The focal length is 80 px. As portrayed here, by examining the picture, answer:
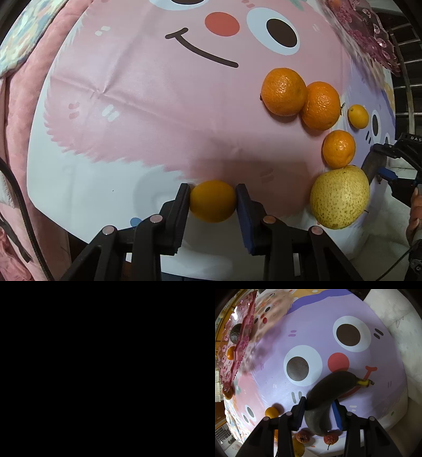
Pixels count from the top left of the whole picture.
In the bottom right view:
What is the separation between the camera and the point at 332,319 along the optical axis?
10.2 centimetres

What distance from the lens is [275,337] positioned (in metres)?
0.12

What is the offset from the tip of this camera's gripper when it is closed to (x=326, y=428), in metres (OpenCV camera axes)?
(0.013, 0.064, 0.005)

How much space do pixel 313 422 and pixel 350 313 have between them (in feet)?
0.63

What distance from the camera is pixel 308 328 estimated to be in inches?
4.34

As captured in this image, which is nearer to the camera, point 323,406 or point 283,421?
point 283,421

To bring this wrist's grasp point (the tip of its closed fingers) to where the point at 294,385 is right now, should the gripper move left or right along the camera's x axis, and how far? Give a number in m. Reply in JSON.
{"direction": "left", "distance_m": 0.043}

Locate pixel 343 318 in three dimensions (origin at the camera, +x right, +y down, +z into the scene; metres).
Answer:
(0.041, -0.098, 0.100)

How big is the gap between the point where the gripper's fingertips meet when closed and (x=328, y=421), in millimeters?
51

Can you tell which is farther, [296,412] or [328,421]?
[328,421]

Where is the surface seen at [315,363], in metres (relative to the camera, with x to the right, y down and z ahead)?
(-0.005, -0.022, 0.120)

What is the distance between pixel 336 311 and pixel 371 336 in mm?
73

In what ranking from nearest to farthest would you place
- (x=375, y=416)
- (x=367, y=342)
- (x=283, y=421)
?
(x=283, y=421) → (x=367, y=342) → (x=375, y=416)

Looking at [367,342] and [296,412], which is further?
[367,342]

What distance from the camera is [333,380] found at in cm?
10.2

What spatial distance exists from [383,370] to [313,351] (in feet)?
0.41

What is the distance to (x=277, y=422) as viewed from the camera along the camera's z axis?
0.206 ft

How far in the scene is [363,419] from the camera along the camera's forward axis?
0.07 metres

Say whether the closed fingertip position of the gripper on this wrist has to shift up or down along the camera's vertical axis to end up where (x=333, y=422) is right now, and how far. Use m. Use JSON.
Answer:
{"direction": "down", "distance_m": 0.050}

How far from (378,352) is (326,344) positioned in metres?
0.09

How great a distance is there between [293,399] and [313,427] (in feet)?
0.20

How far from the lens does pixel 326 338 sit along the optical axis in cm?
11.0

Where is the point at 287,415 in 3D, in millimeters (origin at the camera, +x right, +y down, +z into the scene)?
(-33, 40, 73)

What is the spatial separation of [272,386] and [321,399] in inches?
4.04

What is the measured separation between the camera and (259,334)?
0.402 ft

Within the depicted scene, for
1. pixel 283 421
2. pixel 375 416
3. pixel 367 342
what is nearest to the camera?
pixel 283 421

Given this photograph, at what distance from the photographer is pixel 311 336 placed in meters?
0.11
